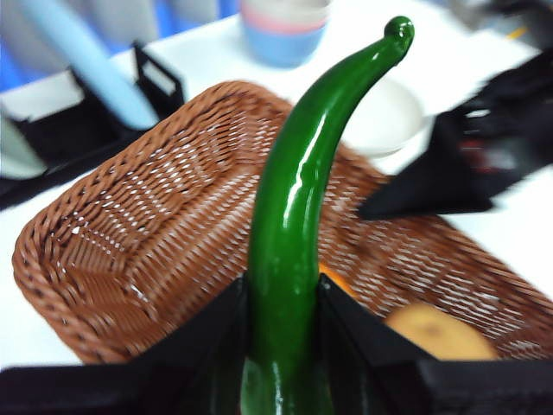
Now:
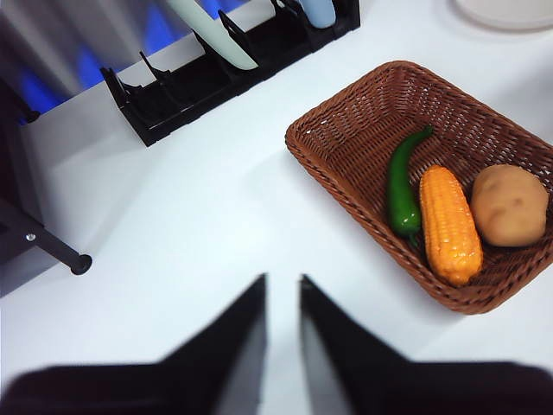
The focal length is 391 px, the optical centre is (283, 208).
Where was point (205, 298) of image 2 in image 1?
out of view
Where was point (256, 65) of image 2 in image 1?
[39, 171]
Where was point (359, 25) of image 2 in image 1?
hidden
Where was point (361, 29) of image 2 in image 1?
hidden
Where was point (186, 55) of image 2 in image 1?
out of view
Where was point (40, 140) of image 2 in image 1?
out of view
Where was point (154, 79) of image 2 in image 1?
out of view
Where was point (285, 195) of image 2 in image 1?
hidden
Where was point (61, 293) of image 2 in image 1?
out of view
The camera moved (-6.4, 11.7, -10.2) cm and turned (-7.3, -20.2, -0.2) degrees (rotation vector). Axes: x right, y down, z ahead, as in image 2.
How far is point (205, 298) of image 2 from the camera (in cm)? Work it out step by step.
Match in image 1: out of view, so can't triangulate
Estimated depth ≈ 45.3 cm
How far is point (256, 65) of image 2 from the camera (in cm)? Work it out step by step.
Match in image 1: (39, 171)
Lens distortion: small
With the camera's turn undone = (39, 171) rotated by (7.3, 20.2, 0.2) degrees = (199, 127)
Shift in y = 127 - 65 = 62 px
Pixels from centre = 127 - 208 = -81 px
Depth = (focal length · move down - pixels from centre · move ahead) / shift = (391 · 11.7 - (-81) · (-10.2)) / 62 = (4574.7 - 826.2) / 62 = 3748.5 / 62 = 60.5 cm
